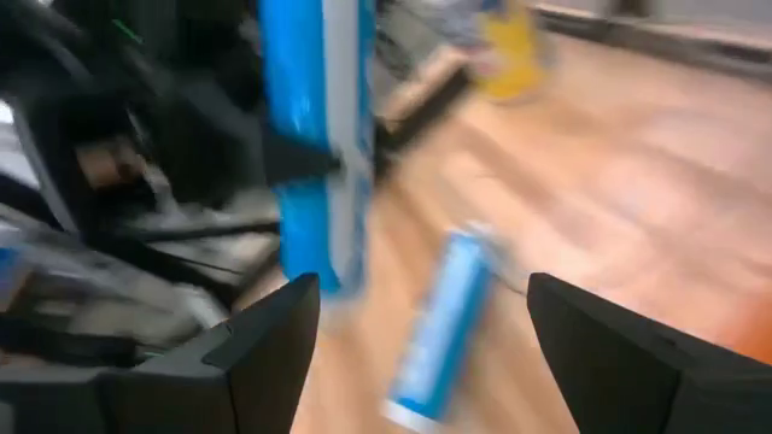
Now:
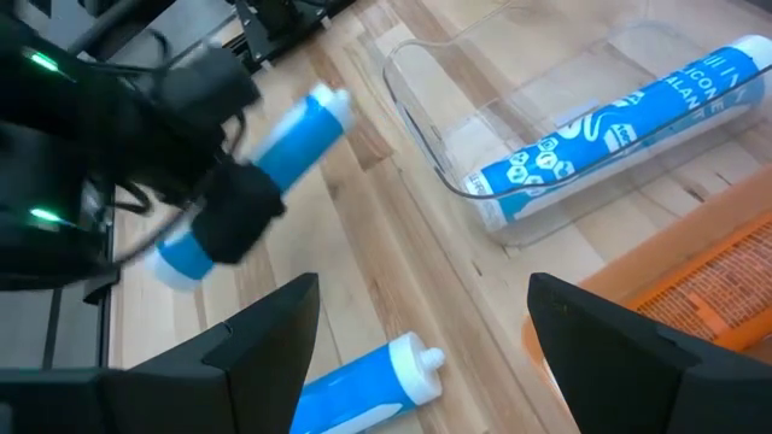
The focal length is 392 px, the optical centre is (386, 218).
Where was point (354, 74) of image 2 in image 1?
[430, 198]
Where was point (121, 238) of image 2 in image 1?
hidden
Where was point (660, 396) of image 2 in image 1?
on the gripper
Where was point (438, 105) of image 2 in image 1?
[508, 218]
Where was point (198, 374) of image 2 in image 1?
on the gripper
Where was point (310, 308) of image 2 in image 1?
on the gripper
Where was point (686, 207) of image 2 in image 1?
out of view
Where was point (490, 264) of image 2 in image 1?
hidden
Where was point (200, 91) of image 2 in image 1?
moved
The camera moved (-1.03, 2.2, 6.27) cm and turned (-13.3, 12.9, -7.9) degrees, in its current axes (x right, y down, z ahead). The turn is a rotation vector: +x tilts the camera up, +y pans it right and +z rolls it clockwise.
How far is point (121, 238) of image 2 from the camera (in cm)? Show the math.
In image 1: hidden, so can't triangulate
Depth by eye ≈ 54.6 cm
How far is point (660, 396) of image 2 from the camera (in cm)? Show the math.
In image 1: it moves with the camera, so can't triangulate
Depth by eye ≈ 6.1 cm
